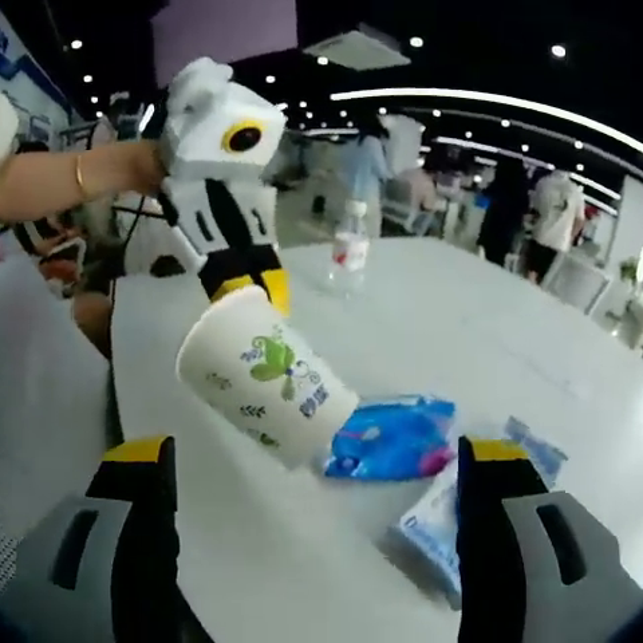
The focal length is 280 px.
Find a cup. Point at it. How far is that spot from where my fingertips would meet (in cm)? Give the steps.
Where the fingertips would meet: at (337, 431), depth ~ 12.8 cm
Cup: at (244, 362), depth ~ 12.0 cm
Forward = object depth - fingertip depth = 12.0 - 12.8 = -0.8 cm
Right of the fingertips ~ -4.1 cm
Down from the fingertips ~ -3.5 cm
Distance = sqrt(forward**2 + right**2 + down**2) = sqrt((-0.8)**2 + (-4.1)**2 + (-3.5)**2) = 5.4 cm
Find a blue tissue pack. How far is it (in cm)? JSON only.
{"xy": [393, 438], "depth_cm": 23.3}
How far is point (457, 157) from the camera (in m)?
2.633
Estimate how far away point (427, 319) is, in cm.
48.3
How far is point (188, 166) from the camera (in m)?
0.151
